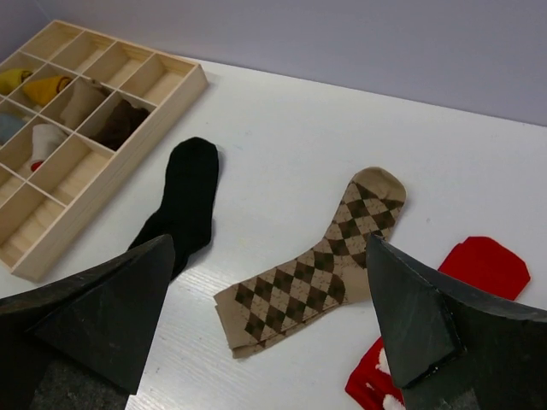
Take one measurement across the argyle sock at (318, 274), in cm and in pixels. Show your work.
Real size ≈ 29.4 cm
Opposite edges: (232, 349), (406, 199)
Apparent size = sqrt((406 - 232)^2 + (349 - 199)^2) = 230 px
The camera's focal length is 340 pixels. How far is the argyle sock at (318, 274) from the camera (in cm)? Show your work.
Depth = focal length * real size / apparent size = 340 * 29.4 / 230 = 43.5 cm
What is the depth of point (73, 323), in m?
0.080
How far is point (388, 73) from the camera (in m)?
0.528
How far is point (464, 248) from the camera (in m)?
0.415
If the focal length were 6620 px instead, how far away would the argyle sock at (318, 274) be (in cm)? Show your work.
Depth = focal length * real size / apparent size = 6620 * 29.4 / 230 = 846.2 cm
